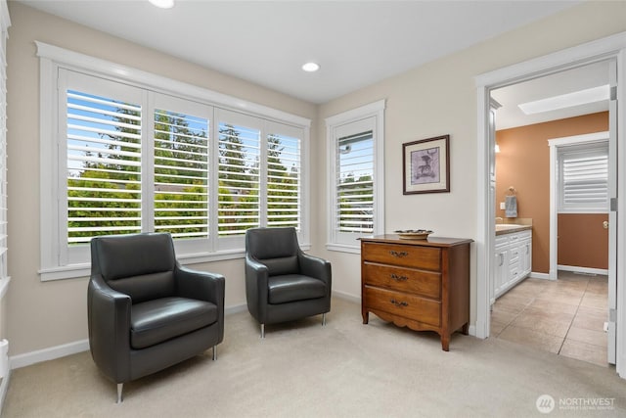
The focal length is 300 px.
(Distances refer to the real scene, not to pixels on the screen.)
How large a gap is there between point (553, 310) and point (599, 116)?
3.40 metres

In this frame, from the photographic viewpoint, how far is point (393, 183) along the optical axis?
3.54m

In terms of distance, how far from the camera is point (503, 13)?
94.8 inches

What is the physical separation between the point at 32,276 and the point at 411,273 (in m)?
3.05

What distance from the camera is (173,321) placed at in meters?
2.06

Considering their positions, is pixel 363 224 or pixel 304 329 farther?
pixel 363 224

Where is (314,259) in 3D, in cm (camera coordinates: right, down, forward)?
(2, 55, 331)

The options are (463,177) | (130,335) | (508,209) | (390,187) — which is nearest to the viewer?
(130,335)

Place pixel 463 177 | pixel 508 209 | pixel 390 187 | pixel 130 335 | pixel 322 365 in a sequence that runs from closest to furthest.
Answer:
pixel 130 335 < pixel 322 365 < pixel 463 177 < pixel 390 187 < pixel 508 209

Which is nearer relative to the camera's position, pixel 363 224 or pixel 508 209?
pixel 363 224

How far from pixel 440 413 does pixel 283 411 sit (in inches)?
35.6

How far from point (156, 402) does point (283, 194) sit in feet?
8.75

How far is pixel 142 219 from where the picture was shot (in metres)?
2.85

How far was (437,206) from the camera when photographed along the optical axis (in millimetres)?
3145

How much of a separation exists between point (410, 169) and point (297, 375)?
7.65ft

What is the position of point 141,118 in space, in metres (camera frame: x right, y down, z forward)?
(-1.61, -0.84, 2.86)

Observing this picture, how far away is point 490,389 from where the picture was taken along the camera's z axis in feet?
6.50

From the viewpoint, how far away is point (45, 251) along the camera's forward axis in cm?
237

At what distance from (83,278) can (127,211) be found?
642mm

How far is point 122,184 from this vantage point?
274 centimetres

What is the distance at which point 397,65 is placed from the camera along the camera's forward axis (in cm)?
326

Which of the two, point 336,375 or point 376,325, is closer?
point 336,375

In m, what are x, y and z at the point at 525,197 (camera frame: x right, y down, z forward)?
(3.80, -0.21, 5.45)
